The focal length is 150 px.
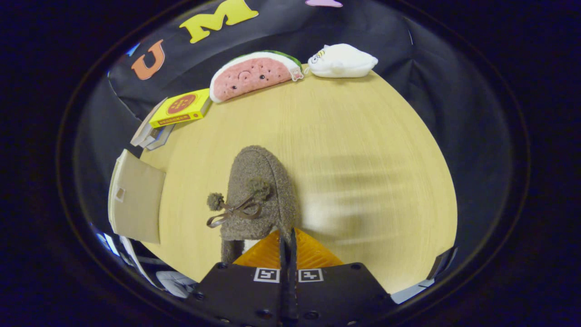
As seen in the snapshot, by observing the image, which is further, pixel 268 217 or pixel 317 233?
pixel 317 233

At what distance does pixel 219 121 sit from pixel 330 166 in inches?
13.26

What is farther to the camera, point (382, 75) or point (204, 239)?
point (382, 75)

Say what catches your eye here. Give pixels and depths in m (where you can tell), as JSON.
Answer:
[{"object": "brown cardboard storage box", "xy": [136, 202]}, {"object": "yellow carton", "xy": [181, 108], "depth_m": 0.382}, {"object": "brown fuzzy shoe", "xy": [258, 190]}, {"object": "wooden table", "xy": [363, 136], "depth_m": 0.238}, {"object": "watermelon-slice plush", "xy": [252, 74], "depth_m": 0.320}, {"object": "white plush", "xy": [341, 60], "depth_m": 0.260}]

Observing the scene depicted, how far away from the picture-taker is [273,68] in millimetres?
313

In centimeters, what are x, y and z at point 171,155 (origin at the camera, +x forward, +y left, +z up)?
(36.4, 42.4, 4.3)

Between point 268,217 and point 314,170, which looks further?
point 314,170

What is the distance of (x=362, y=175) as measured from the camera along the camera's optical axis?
20.7 centimetres

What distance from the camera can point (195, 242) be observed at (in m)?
0.209

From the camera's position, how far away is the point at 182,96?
0.418m

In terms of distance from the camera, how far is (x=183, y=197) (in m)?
0.269

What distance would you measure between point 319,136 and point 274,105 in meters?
0.166

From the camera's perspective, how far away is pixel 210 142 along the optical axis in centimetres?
32.9

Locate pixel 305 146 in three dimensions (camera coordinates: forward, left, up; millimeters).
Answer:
(255, -19, 39)

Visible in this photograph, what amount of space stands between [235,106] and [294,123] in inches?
8.89

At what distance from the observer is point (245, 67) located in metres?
0.299

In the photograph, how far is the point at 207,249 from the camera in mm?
200

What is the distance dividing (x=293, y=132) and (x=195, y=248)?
1.153 ft
